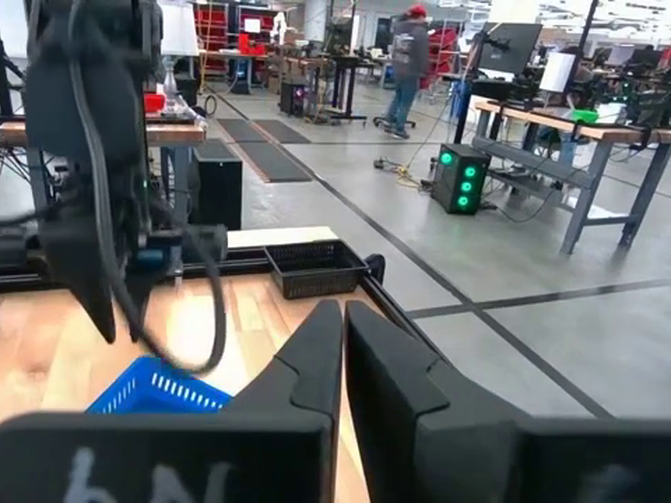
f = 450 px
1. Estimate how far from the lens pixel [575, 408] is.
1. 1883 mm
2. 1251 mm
1
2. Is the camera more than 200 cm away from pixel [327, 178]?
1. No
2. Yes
2
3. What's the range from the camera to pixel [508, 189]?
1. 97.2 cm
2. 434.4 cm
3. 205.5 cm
2
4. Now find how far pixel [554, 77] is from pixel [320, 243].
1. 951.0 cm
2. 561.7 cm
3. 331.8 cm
3
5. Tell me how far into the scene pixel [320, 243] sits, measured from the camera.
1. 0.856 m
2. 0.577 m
1
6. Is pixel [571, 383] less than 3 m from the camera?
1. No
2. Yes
2
